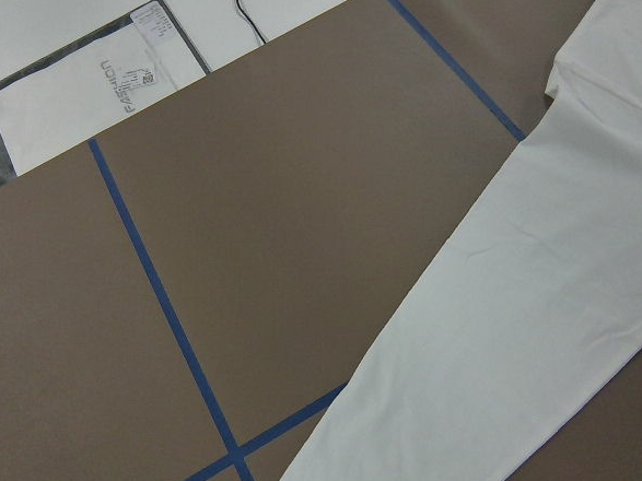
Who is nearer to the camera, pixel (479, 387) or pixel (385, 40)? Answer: Pixel (479, 387).
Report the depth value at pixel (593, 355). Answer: 44 centimetres.
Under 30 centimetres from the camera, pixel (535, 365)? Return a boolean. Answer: False
